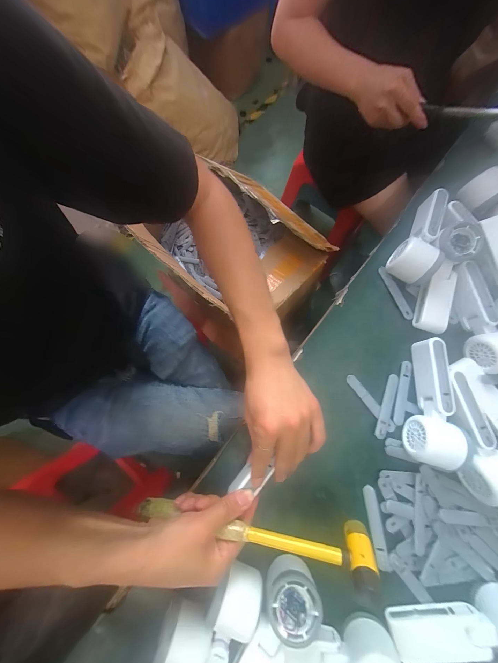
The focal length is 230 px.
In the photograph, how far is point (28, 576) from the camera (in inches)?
8.91

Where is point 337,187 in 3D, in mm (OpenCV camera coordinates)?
(272, -444, 704)

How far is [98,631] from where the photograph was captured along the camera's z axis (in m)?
0.269

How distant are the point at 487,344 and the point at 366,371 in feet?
0.542

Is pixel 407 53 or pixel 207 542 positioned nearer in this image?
pixel 207 542

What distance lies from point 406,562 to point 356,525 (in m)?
0.131

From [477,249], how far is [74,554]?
632 millimetres

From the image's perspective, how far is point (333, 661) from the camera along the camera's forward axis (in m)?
0.250

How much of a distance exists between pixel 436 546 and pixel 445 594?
5.3cm

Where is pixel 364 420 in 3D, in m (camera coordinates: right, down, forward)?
(0.169, 0.130, 0.332)

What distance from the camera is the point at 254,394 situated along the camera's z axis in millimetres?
264

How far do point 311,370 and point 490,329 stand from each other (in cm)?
25.8

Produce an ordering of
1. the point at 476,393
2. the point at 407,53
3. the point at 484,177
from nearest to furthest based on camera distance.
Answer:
1. the point at 476,393
2. the point at 484,177
3. the point at 407,53

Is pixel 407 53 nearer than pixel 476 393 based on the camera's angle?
No

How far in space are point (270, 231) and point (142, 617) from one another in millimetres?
789

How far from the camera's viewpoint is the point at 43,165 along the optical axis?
0.699ft

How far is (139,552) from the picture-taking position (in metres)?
0.224

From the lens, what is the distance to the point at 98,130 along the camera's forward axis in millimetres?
200

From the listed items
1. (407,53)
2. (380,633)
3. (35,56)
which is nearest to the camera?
(35,56)

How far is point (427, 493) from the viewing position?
0.993ft

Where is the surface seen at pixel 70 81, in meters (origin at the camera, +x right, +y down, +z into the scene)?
(-0.130, -0.183, 0.169)

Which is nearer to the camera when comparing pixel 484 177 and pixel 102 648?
pixel 102 648

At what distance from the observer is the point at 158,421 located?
0.416 metres
